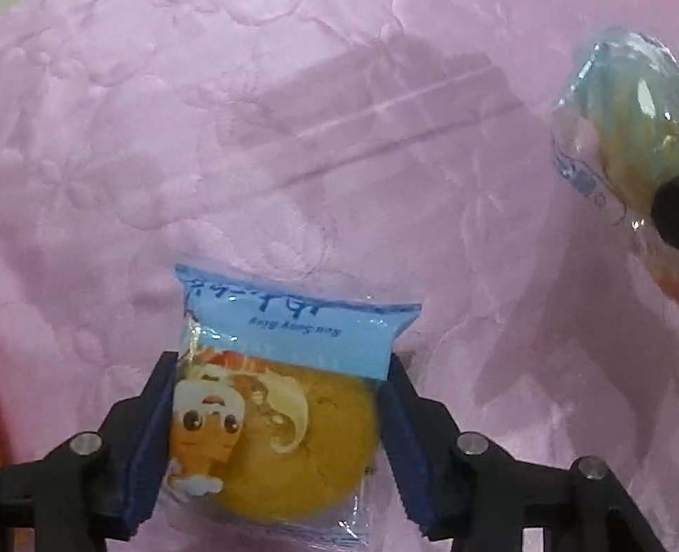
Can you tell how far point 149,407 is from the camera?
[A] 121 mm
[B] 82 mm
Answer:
B
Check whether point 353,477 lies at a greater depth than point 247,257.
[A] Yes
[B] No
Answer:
B
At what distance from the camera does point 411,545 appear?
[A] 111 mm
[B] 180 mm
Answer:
A
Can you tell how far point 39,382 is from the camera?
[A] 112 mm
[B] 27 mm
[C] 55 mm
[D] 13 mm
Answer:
A
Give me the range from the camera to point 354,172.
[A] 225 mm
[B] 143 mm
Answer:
B
